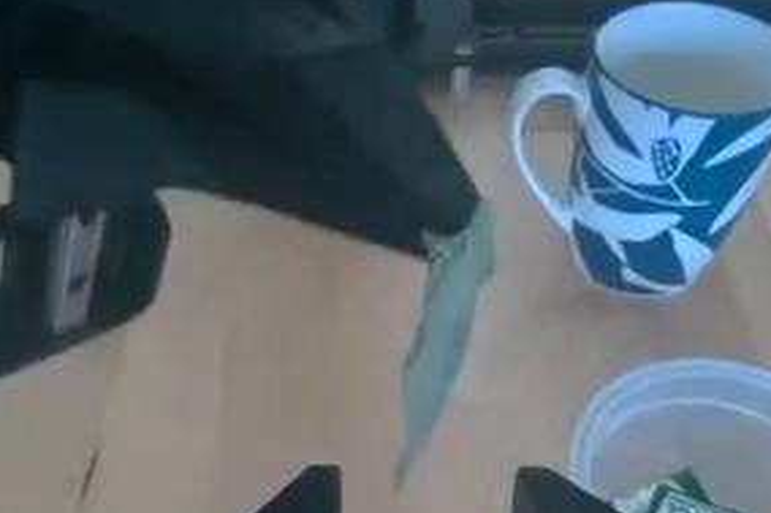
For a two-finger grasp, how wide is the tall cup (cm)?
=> I'd put it at 9.9 cm.
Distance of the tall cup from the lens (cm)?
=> Roughly 33.0 cm from the viewpoint.
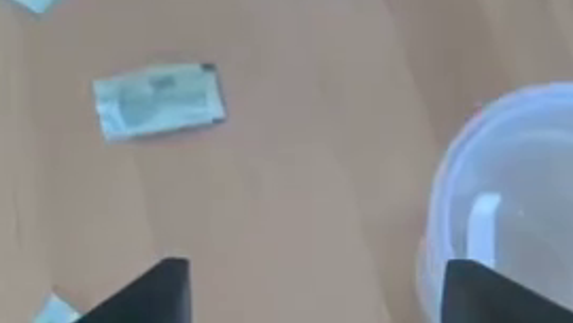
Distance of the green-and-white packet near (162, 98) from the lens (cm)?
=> Roughly 33.6 cm from the viewpoint.
